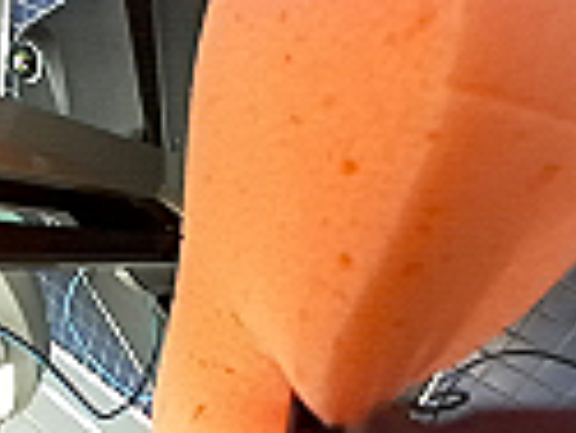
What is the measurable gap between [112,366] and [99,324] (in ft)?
0.426

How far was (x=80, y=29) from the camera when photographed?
1.591 ft

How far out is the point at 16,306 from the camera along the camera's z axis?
0.510 metres

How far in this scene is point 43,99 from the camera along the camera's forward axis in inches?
20.74

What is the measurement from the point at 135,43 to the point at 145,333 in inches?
14.44

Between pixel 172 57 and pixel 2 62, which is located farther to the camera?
pixel 2 62

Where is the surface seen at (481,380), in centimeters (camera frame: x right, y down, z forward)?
(34.8, 29.6, 75.1)

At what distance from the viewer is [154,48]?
48.2 centimetres

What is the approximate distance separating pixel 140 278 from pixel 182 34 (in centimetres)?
29.5

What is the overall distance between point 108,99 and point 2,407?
0.460 m

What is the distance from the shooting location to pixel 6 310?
498 mm

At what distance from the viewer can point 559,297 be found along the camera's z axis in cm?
65.7

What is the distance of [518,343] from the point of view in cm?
70.5

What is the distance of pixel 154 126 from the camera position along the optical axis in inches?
18.88

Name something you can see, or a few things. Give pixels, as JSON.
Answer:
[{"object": "sponge", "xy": [389, 195]}]

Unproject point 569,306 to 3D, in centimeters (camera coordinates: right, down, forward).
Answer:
(43.5, 14.0, 65.5)
